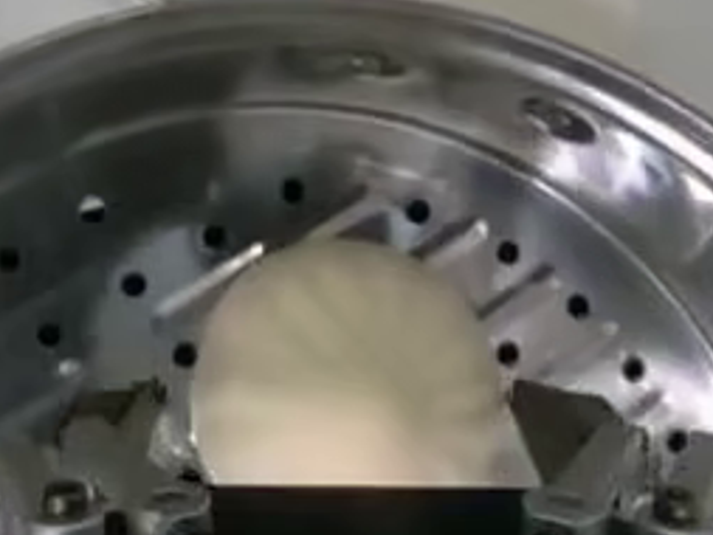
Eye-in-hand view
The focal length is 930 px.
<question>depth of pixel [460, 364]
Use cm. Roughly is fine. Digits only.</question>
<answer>24</answer>
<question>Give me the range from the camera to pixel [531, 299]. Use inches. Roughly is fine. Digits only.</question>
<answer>10</answer>
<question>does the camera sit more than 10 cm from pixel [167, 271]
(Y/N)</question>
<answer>Y</answer>
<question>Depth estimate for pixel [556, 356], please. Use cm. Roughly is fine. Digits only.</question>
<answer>26</answer>
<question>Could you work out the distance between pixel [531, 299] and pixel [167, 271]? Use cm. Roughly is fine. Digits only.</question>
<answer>10</answer>
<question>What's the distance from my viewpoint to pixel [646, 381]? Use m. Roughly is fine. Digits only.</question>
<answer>0.26</answer>
